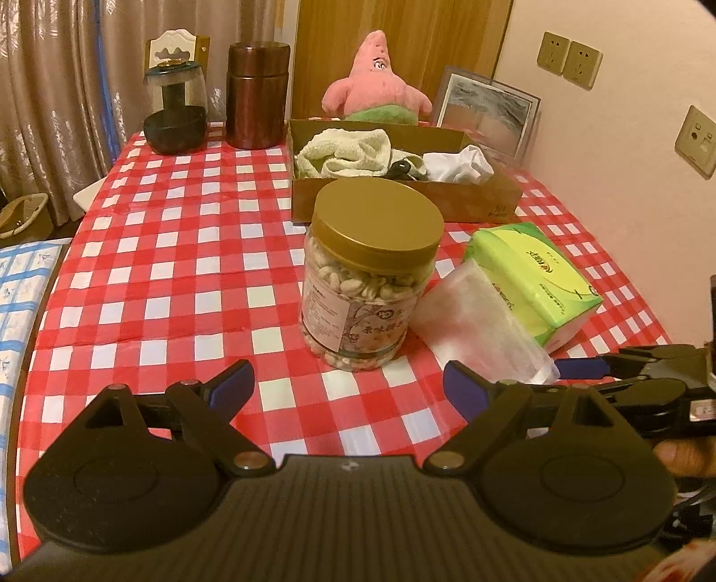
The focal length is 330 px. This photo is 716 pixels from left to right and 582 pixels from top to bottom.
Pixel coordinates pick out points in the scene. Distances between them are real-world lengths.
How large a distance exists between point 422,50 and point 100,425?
83.0cm

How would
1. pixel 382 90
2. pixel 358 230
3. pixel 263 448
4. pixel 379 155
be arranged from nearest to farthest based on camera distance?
pixel 358 230, pixel 263 448, pixel 379 155, pixel 382 90

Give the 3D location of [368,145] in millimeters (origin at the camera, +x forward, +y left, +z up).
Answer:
(427, -26, 188)

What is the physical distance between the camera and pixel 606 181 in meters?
0.463

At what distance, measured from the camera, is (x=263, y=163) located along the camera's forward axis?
20.55 inches

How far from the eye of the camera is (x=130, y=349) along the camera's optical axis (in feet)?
0.854

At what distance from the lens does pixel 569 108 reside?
50.4cm

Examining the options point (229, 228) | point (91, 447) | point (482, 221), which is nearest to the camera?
point (91, 447)

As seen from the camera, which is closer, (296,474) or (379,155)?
(296,474)

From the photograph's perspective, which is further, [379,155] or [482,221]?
[482,221]

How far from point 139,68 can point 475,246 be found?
62.29 inches

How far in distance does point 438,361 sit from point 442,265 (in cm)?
13.8

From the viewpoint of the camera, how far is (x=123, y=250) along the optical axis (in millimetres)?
342

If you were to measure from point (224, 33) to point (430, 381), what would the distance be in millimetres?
1512

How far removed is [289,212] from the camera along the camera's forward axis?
0.437m

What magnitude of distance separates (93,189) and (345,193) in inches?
49.04

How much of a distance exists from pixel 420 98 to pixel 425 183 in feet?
1.115

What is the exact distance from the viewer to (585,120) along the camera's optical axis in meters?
0.474

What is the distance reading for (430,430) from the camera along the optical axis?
25.5 centimetres

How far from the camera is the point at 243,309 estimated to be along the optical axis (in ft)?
1.039

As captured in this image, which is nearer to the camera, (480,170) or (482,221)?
(480,170)

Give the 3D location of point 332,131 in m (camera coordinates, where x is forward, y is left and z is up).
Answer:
(0.423, 0.023, 0.207)

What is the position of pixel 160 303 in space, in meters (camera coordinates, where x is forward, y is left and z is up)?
(0.303, 0.193, -0.020)
